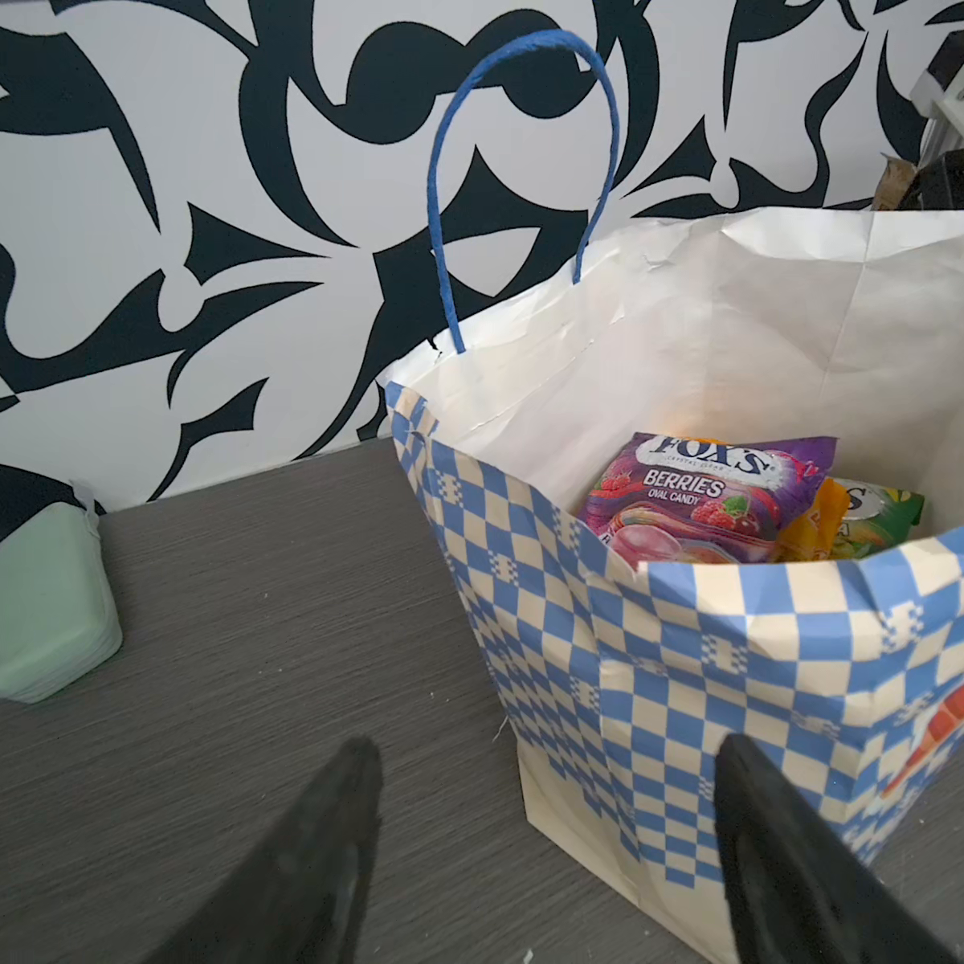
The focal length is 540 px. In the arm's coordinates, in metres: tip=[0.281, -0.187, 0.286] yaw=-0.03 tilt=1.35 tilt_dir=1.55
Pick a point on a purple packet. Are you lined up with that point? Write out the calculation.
Purple packet: at (691, 500)
Spot straight below the gripper: below the image
Offset right in the image ≈ 0.081 m
Offset up in the image ≈ 0.176 m
Image right, in the arm's axes = (cos(yaw), sin(yaw)) = (cos(-0.03), sin(-0.03)) = (1.000, -0.030)
Image up, in the arm's axes = (-sin(yaw), cos(yaw)) = (0.030, 1.000)
Move = offset right × image right + offset up × image up = 0.081 × (1.000, -0.030) + 0.176 × (0.030, 1.000) = (0.086, 0.174) m
Goal = tip + move = (0.281, -0.187) + (0.086, 0.174) = (0.367, -0.013) m
Length of the move = √(0.086² + 0.174²) = 0.194 m
Lined up (within 0.02 m)? 0.194 ≥ 0.02, so no
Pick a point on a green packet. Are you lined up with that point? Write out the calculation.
Green packet: at (884, 513)
Spot straight below the gripper: below the image
Offset right in the image ≈ 0.214 m
Offset up in the image ≈ 0.201 m
Image right, in the arm's axes = (cos(yaw), sin(yaw)) = (cos(-0.03), sin(-0.03)) = (1.000, -0.030)
Image up, in the arm's axes = (-sin(yaw), cos(yaw)) = (0.030, 1.000)
Move = offset right × image right + offset up × image up = 0.214 × (1.000, -0.030) + 0.201 × (0.030, 1.000) = (0.220, 0.195) m
Goal = tip + move = (0.281, -0.187) + (0.220, 0.195) = (0.501, 0.008) m
Length of the move = √(0.220² + 0.195²) = 0.294 m
Lined up (within 0.02 m)? 0.294 ≥ 0.02, so no
